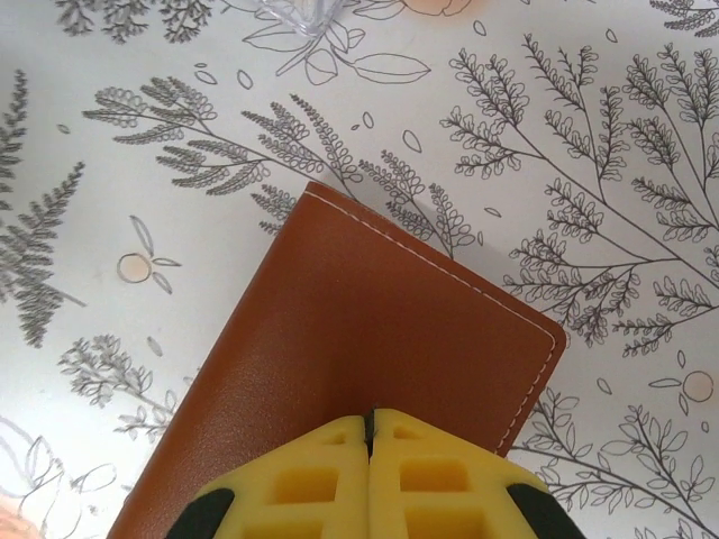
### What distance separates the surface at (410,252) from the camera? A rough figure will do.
4 inches

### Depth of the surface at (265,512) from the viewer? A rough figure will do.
2 inches

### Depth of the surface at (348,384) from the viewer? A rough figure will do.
4 inches

